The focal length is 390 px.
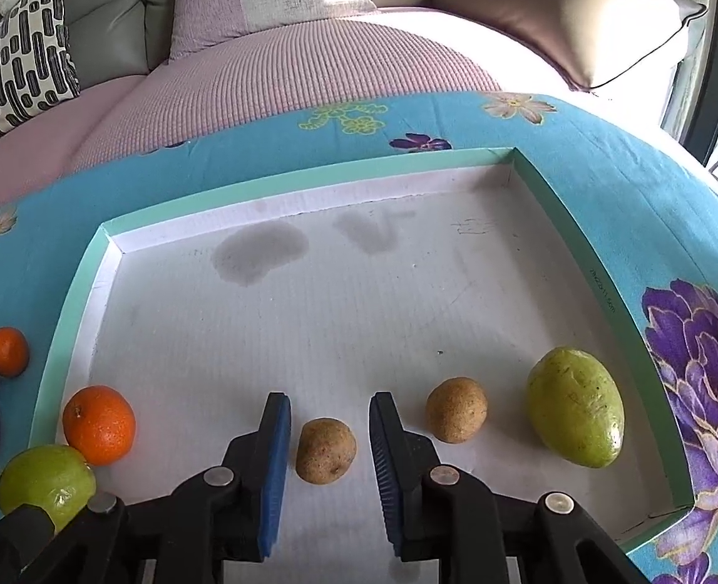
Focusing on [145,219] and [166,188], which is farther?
[166,188]

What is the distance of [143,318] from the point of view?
0.205 meters

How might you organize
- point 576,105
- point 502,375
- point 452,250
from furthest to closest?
point 576,105 → point 452,250 → point 502,375

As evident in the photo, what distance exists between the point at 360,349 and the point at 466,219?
4.35 inches

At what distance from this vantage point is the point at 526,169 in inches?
8.79

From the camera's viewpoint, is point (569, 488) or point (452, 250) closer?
point (569, 488)

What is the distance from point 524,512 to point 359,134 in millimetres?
301

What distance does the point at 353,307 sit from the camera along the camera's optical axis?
0.198 m

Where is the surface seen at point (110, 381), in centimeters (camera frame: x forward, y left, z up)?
(18.0, 14.0, -5.0)

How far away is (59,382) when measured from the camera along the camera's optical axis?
6.33 inches

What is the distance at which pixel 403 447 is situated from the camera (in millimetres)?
92

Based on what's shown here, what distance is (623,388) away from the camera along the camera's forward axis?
14.9 centimetres

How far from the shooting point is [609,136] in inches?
11.55

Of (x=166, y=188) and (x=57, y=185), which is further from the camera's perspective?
(x=57, y=185)

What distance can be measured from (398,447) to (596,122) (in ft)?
1.272

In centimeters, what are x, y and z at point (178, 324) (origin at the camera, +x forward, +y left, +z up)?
(20.0, 10.2, -1.8)

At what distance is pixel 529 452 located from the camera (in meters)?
0.145

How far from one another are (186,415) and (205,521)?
0.120 meters

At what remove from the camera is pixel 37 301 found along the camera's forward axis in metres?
0.229

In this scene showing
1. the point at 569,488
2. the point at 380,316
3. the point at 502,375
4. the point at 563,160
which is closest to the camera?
the point at 569,488

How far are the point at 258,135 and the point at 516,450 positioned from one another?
319mm

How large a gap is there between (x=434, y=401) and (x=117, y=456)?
146 millimetres

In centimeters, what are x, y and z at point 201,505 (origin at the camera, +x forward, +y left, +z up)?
(6.5, 3.2, -4.4)
